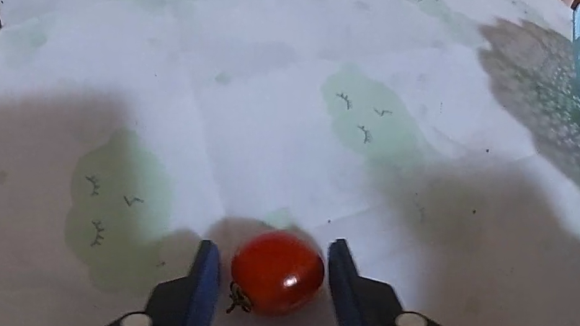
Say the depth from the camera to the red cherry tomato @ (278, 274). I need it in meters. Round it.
0.11 meters.
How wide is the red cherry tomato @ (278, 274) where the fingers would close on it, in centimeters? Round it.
3 centimeters.
